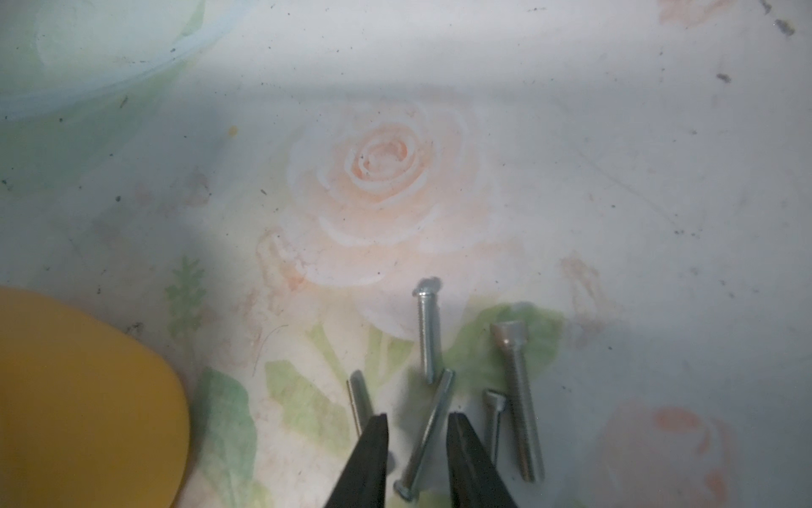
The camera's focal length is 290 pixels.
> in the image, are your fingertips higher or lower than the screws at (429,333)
In the image, the fingertips appear lower than the screws at (429,333).
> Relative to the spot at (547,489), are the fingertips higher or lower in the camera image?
In the camera image, the fingertips appear higher than the spot at (547,489).
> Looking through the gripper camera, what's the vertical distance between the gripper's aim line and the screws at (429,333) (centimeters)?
In the gripper frame, the vertical correction needed to align with the screws at (429,333) is 1.5cm up.
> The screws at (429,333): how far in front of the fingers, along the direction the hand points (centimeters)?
The along-axis distance from the fingertips to the screws at (429,333) works out to 2.7cm.
